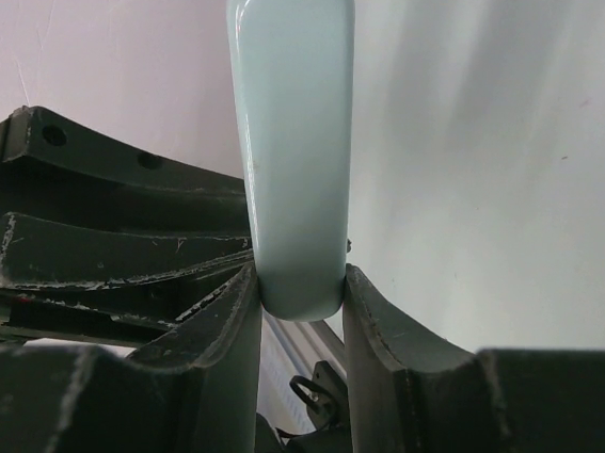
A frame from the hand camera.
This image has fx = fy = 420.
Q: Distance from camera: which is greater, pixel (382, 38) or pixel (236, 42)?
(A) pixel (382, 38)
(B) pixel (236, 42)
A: A
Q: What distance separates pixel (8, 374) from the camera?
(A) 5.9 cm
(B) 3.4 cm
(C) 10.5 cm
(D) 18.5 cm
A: B
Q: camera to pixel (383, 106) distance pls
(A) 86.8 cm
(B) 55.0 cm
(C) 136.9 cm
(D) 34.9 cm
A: D
